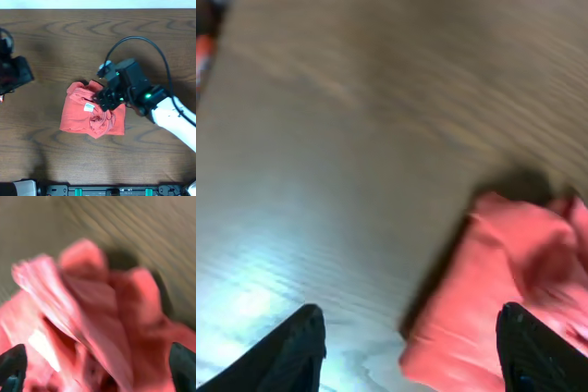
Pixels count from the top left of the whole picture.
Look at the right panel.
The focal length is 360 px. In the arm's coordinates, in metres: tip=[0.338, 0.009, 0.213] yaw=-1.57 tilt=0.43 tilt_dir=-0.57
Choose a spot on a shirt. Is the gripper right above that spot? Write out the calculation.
Shirt: pixel (539, 284)
Going straight down, the gripper lands at: (350, 211)
Error right in the image ≈ 0.135 m
Error up in the image ≈ -0.048 m
Image right, in the arm's axes = (cos(yaw), sin(yaw)) = (cos(-1.57), sin(-1.57)) = (0.001, -1.000)
Image up, in the arm's axes = (-sin(yaw), cos(yaw)) = (1.000, 0.001)
Move = error right × image right + error up × image up = 0.135 × (0.001, -1.000) + (-0.048) × (1.000, 0.001) = (-0.048, -0.135) m
New position = tip + move = (0.338, 0.009) + (-0.048, -0.135) = (0.290, -0.126) m
Distance to move = √((-0.048)² + (-0.135)²) = 0.143 m
Lined up (within 0.02 m)? 0.143 ≥ 0.02, so no
